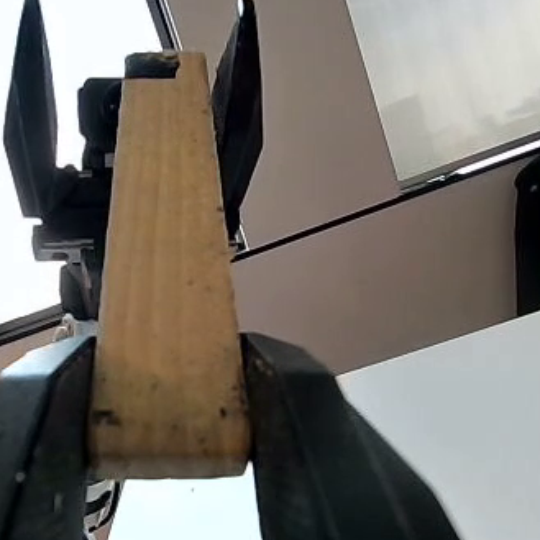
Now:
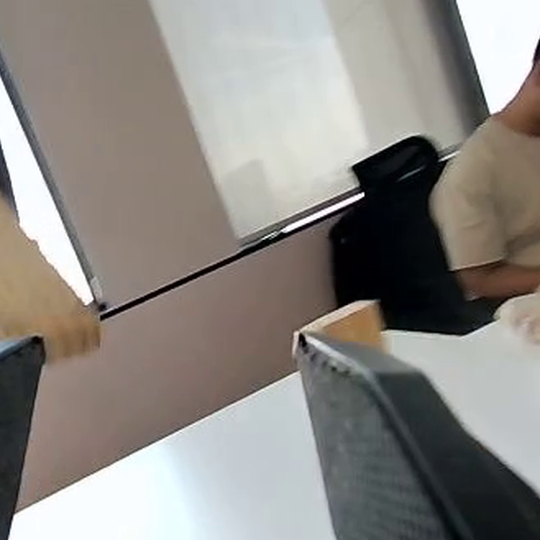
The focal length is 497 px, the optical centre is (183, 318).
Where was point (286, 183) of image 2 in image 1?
[464, 117]
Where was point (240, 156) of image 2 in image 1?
[408, 86]
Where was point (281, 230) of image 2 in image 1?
[453, 173]
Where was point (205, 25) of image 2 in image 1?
out of view
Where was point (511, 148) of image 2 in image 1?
out of view
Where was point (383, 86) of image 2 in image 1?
out of view
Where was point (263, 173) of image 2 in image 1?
[437, 105]
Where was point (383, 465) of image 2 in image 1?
on the gripper
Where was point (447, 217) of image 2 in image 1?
out of view
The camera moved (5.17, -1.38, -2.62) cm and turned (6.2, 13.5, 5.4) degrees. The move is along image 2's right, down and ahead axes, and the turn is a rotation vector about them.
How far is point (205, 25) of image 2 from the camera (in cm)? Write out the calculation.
In image 1: out of view, so can't triangulate
Estimated depth ≈ 168.3 cm
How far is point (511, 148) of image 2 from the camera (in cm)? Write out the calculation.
In image 1: out of view, so can't triangulate
Estimated depth ≈ 111.4 cm
